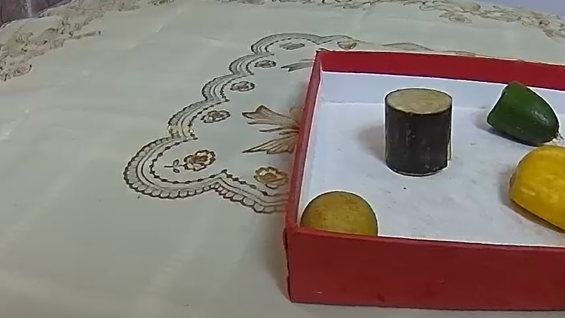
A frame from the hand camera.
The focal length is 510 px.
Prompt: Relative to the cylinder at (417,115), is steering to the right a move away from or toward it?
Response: toward

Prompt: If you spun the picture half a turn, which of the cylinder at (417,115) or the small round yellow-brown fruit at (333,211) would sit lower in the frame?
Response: the cylinder

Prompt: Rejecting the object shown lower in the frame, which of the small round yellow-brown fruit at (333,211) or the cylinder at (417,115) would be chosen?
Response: the cylinder

